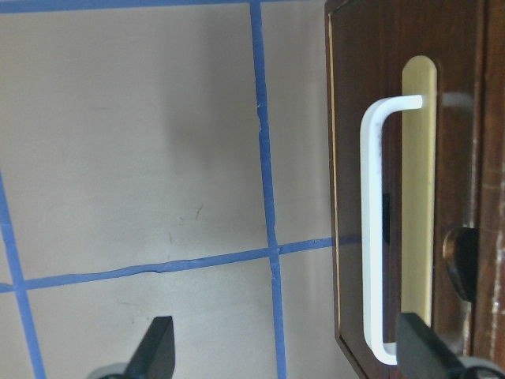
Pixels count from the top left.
Which way is the white handle from the gripper, left or right? Tell me briefly.
Right, no doubt.
how far ahead of the gripper tips is the white handle along its axis
Answer in metres. A rough figure will do. Tell me briefly.
Something like 0.05 m.
In the gripper's frame of reference, is the white handle up or down from the jaws' axis, and how much, in metres? A rough figure will do. Tell me briefly.
0.09 m up in the wrist view.
